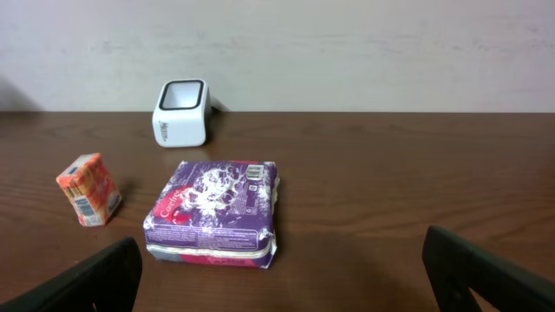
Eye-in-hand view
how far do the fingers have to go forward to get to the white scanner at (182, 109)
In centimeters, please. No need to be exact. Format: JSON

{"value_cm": 38}

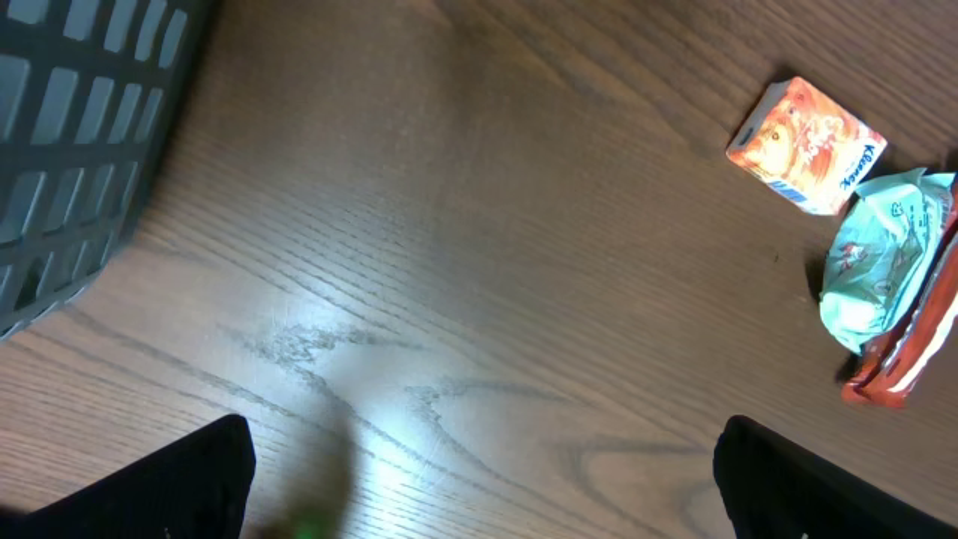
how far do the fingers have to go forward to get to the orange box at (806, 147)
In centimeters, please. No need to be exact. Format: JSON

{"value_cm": 22}

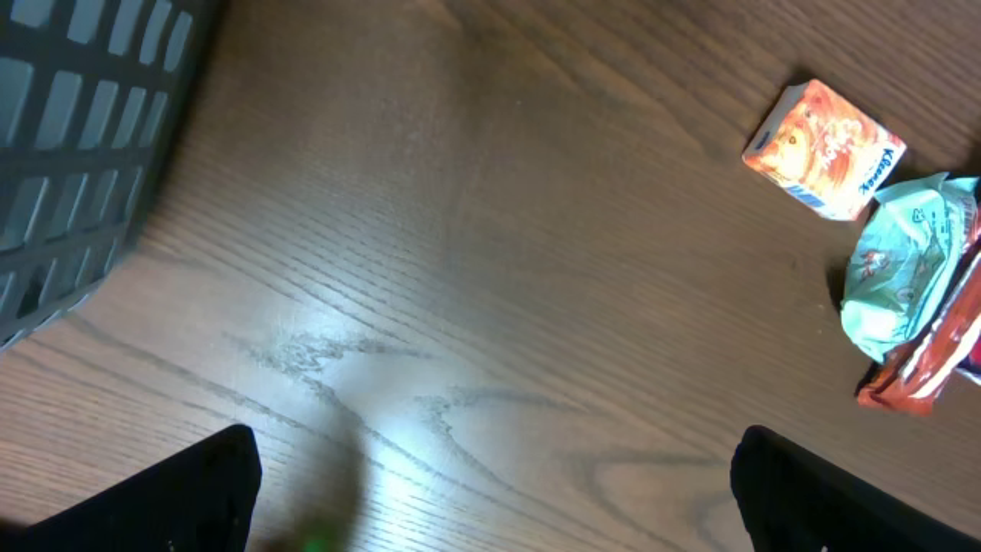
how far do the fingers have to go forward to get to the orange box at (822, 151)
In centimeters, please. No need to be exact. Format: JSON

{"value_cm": 22}

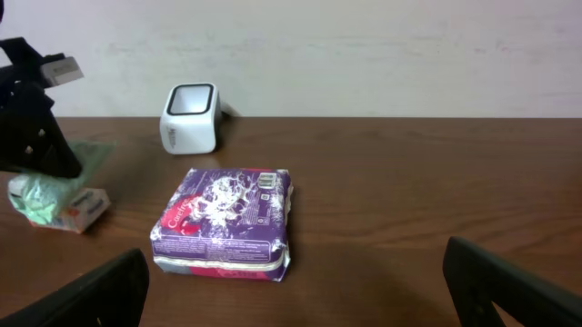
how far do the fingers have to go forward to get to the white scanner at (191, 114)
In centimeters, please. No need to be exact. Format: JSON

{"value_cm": 38}

